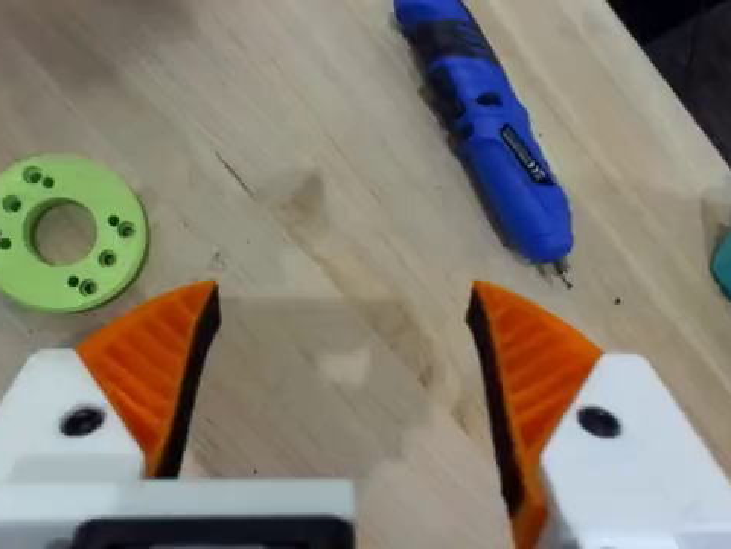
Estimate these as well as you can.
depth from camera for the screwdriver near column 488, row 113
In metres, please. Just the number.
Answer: 0.346
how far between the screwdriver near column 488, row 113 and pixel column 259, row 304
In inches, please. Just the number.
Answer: 7.2
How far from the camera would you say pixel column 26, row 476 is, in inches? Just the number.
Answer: 4.0
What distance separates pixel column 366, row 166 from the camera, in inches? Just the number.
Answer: 14.4
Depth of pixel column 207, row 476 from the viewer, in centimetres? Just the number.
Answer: 32.8
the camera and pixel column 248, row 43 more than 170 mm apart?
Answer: Yes
